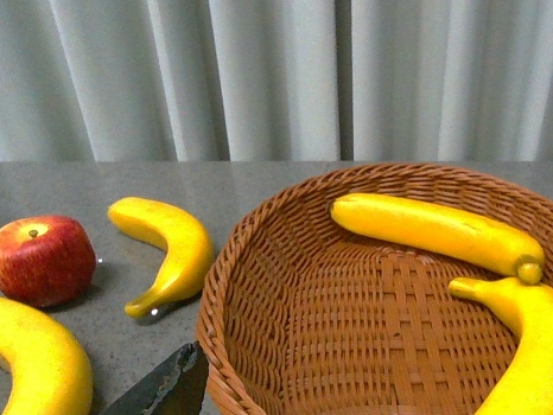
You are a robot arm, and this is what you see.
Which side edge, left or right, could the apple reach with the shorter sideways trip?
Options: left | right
left
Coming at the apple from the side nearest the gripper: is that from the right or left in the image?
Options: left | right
right
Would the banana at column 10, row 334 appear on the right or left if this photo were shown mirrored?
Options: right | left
right
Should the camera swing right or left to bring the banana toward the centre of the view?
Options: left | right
left
